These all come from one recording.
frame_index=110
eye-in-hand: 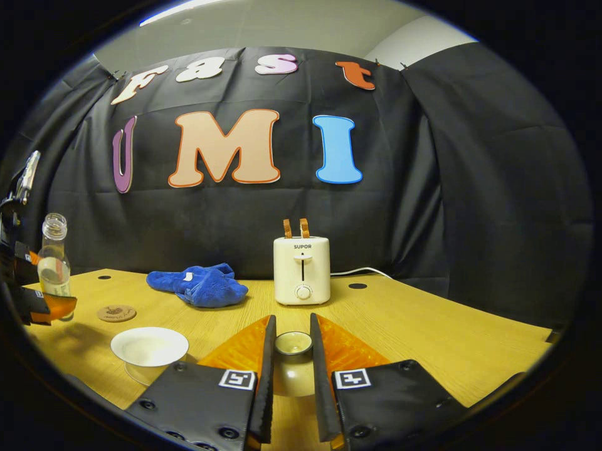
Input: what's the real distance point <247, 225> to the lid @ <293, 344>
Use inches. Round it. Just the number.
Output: 23
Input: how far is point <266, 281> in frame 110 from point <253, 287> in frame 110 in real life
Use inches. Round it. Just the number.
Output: 3
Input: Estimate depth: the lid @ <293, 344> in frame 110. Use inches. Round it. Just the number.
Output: 4
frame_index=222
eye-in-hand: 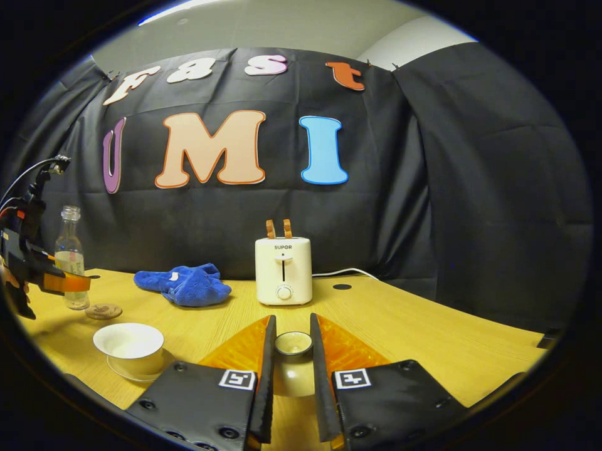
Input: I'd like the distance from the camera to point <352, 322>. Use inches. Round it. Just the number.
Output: 13
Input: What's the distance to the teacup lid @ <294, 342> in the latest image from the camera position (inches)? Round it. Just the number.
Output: 4
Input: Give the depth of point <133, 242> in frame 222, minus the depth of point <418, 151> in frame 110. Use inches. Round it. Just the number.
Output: -3
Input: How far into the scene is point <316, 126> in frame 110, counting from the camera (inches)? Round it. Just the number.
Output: 26
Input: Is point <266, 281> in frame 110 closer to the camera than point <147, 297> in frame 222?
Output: no
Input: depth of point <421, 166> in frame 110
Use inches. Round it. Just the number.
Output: 25
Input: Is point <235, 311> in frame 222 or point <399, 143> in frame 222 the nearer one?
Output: point <235, 311> in frame 222
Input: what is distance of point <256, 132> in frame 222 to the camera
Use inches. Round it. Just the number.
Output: 25
